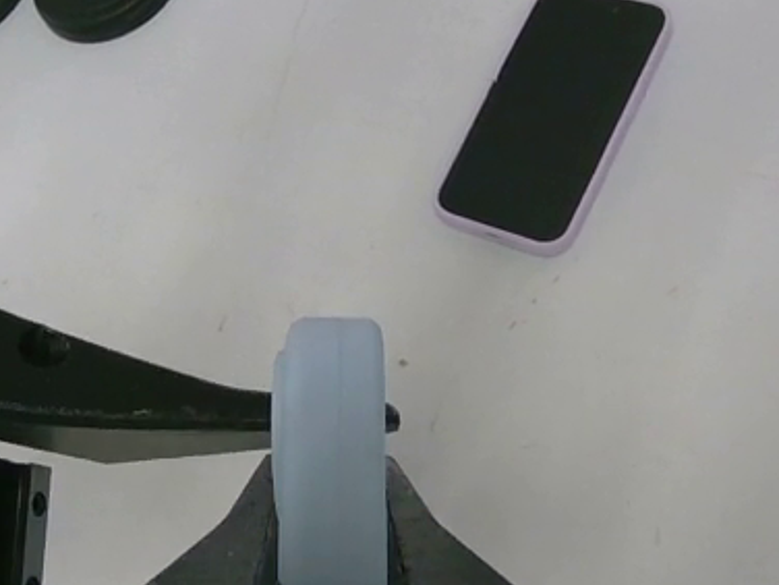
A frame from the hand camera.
In the pointing direction, the distance still to close between the jaws and the phone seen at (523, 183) is 0.252 meters.
Compared with the jaws, the phone is off to the right.
